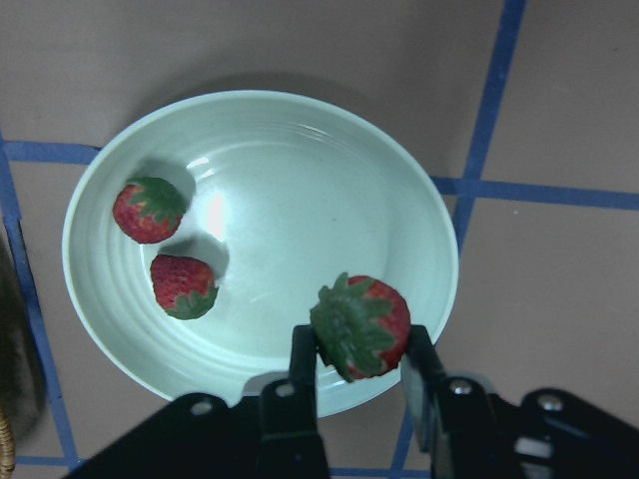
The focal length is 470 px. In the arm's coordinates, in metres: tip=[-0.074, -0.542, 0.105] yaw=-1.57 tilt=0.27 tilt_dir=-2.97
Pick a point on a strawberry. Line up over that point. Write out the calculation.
Strawberry: pixel (360, 318)
Spot straight below the gripper: (343, 226)
Error right in the picture ≈ -0.001 m
Error up in the picture ≈ 0.024 m (measured parallel to the ground, though from here the point appears below the landing spot)
Picture right, in the arm's axes = (cos(yaw), sin(yaw)) = (cos(-1.57), sin(-1.57)) = (0.001, -1.000)
Picture up, in the arm's axes = (-sin(yaw), cos(yaw)) = (1.000, 0.001)
Move = error right × picture right + error up × picture up = -0.001 × (0.001, -1.000) + 0.024 × (1.000, 0.001) = (0.024, 0.001) m
New position = tip + move = (-0.074, -0.542) + (0.024, 0.001) = (-0.050, -0.541) m
Length of the move = √(0.024² + 0.001²) = 0.024 m
Lined up to begin with (within 0.02 m)? 0.024 ≥ 0.02, so no
